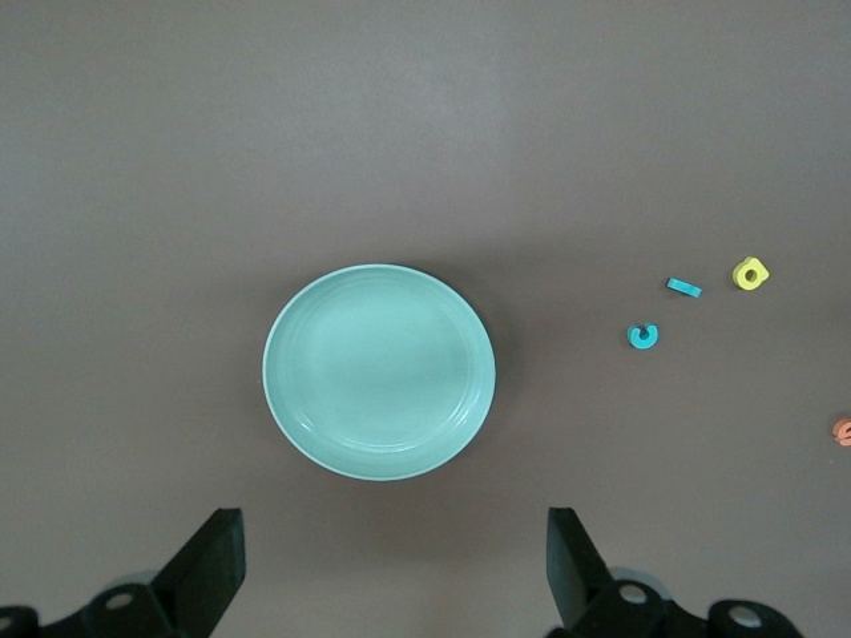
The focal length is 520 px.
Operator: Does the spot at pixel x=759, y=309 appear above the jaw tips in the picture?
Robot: yes
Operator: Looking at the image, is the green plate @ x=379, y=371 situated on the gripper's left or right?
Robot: left
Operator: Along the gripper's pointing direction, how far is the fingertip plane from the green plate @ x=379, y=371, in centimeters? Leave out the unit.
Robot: 29.8
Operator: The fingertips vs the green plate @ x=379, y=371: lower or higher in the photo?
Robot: lower
